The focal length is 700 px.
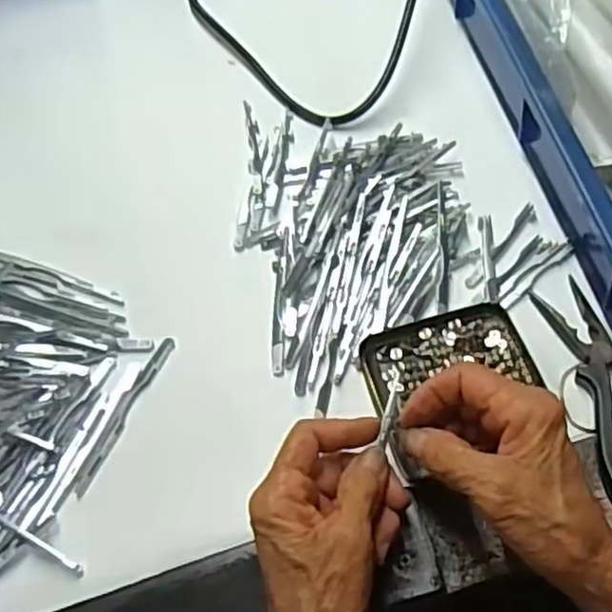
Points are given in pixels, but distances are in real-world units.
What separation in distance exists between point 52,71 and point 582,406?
1.594ft

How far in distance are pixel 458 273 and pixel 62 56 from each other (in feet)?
1.254

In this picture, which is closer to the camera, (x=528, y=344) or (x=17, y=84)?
(x=528, y=344)

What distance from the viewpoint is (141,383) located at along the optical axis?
0.440 m

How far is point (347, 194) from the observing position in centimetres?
48.0

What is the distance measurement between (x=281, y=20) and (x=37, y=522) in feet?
1.426

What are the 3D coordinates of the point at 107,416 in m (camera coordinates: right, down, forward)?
(-0.112, 0.066, 0.430)

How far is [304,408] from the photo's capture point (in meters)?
0.419

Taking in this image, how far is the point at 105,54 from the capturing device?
2.001ft

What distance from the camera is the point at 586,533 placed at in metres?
0.284

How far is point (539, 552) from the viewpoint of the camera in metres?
0.285

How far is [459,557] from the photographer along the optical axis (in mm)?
362

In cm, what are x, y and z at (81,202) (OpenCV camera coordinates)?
(-15.3, -7.2, 52.4)

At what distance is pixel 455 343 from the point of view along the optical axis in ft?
1.387

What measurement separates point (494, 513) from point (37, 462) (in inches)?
10.26

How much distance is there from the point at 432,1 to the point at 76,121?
1.024 feet

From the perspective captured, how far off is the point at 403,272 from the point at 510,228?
3.40 inches

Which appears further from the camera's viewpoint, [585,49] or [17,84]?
[17,84]

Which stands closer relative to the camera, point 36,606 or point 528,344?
point 36,606

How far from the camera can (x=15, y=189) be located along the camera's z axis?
1.759 ft

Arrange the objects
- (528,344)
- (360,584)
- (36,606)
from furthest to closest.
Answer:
(528,344) > (36,606) > (360,584)

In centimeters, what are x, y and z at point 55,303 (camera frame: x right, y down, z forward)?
(-15.7, -0.1, 48.0)

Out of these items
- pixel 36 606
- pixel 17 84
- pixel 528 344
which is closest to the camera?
pixel 36 606
